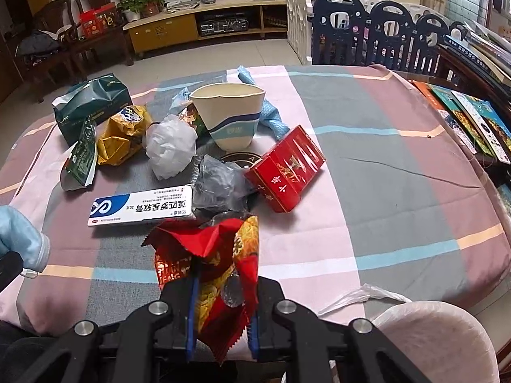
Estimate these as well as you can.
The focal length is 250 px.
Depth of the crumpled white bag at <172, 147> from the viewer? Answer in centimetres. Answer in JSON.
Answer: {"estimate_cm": 28.9}
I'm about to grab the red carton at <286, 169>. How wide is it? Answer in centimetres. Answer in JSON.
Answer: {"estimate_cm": 5.8}
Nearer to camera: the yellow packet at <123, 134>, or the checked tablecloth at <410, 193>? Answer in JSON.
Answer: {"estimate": "checked tablecloth"}
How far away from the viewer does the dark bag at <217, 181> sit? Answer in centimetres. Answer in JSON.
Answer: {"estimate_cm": 25.7}
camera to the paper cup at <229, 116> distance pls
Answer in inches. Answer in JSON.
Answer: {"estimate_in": 12.2}
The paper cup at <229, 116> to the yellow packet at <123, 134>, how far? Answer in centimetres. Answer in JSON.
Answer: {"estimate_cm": 15.7}
